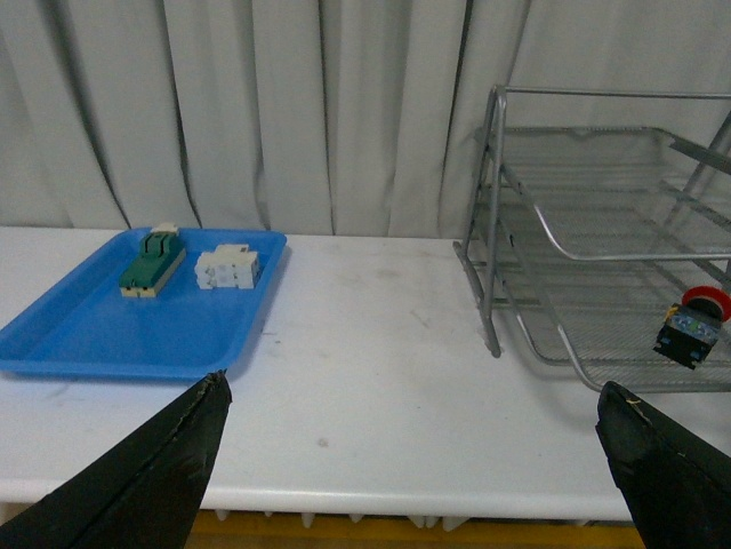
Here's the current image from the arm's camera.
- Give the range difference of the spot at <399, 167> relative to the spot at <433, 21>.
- 11.7 cm.
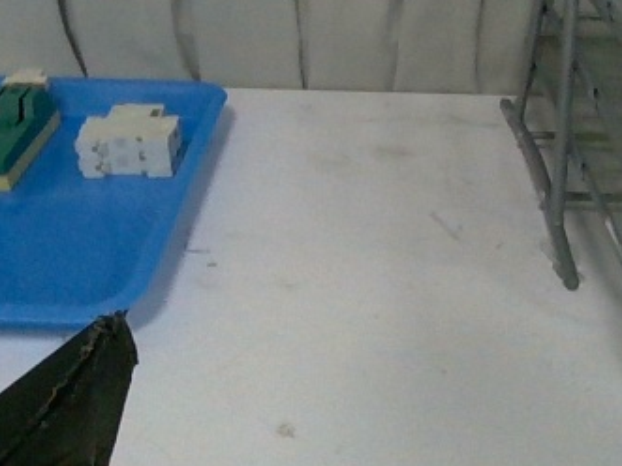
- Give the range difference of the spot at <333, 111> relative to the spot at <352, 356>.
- 27.2 cm.
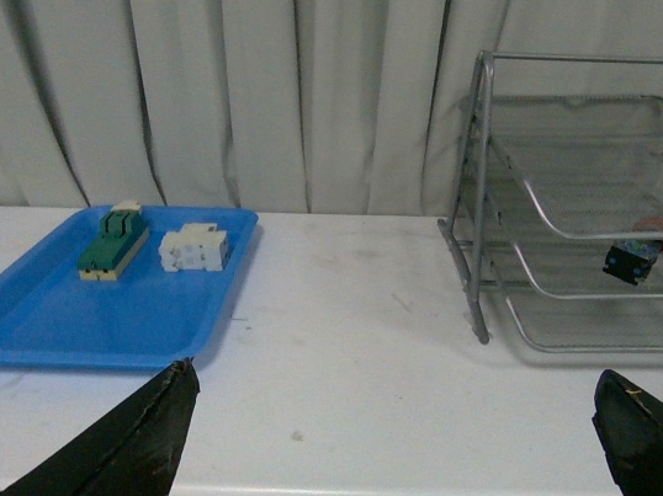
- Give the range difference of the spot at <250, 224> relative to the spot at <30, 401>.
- 26.4 cm.
